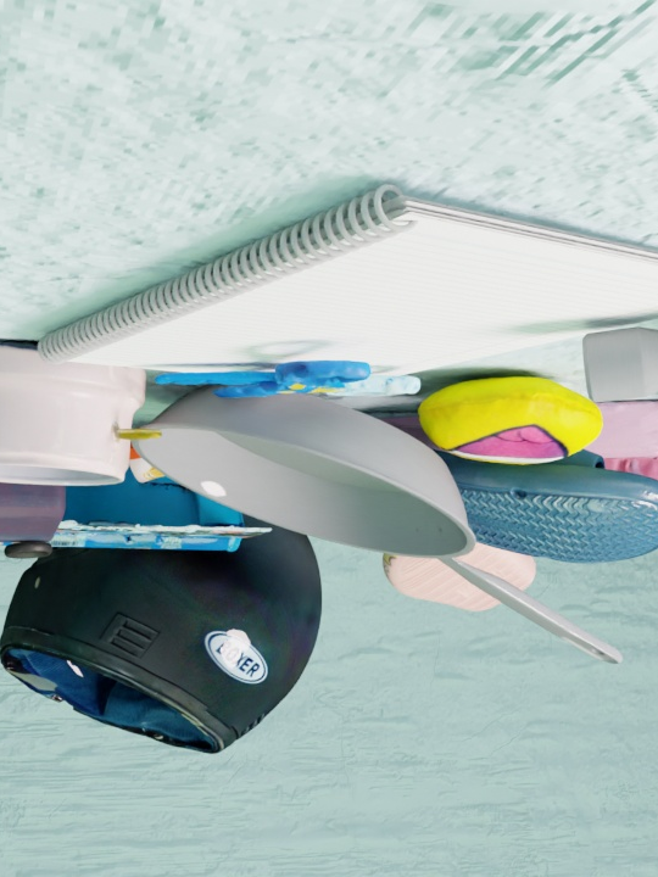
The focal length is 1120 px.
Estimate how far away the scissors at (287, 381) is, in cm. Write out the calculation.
Edges: (154, 379), (420, 379)
True size across the line of sight: about 12.4 cm
Size in pixels = 420 - 154 = 266 px
Depth = focal length * true size / size in pixels = 1120 * 12.4 / 266 = 52.2 cm
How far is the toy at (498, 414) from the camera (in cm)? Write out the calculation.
Edges: (418, 420), (602, 420)
True size across the line of sight: about 9.8 cm
Size in pixels = 602 - 418 = 184 px
Depth = focal length * true size / size in pixels = 1120 * 9.8 / 184 = 59.7 cm
